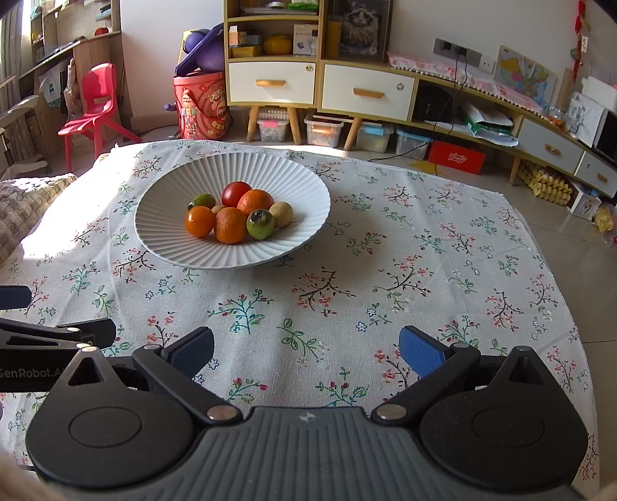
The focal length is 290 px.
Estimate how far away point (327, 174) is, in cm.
41.7
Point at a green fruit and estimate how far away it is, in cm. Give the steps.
Location: (260, 223)
Endpoints: (260, 209), (260, 239)
Apparent size = 239 - 209 = 30 px
True size: about 2.9 cm
Depth = focal length * true size / apparent size = 290 * 2.9 / 30 = 28.0 cm
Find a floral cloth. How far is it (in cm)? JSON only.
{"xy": [440, 256], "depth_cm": 30.8}
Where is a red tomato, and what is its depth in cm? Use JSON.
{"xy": [234, 190], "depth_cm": 31.0}
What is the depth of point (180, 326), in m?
0.226
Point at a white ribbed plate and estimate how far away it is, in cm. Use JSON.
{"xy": [161, 209], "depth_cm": 28.8}
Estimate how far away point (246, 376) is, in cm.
19.9
